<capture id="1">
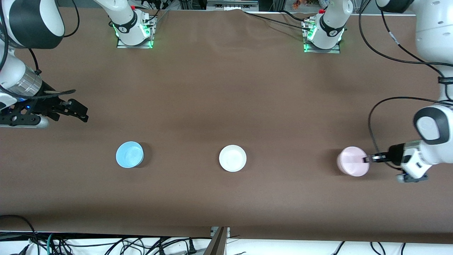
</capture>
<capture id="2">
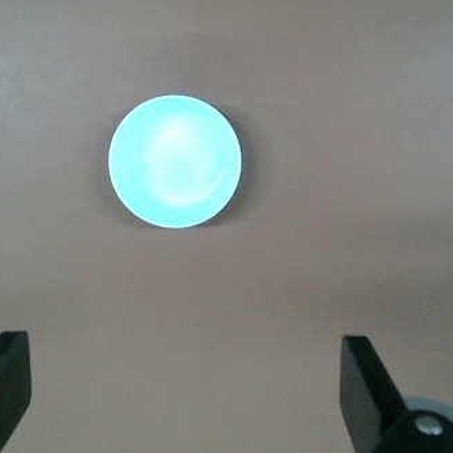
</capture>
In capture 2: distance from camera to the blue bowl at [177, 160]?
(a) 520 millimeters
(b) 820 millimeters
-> (a) 520 millimeters
